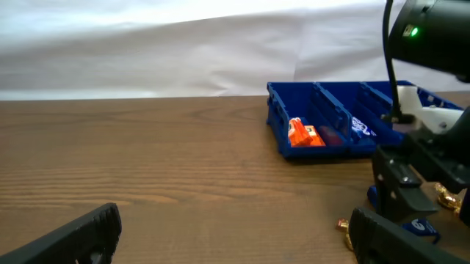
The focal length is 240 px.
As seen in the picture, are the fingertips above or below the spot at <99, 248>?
above
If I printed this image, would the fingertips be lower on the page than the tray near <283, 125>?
yes
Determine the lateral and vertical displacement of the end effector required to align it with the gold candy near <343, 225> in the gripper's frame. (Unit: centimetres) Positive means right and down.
12.5, 14.9
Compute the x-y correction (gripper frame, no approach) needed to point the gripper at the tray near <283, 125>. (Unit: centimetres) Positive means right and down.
6.8, 8.9
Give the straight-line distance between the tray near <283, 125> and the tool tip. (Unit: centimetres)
30.9
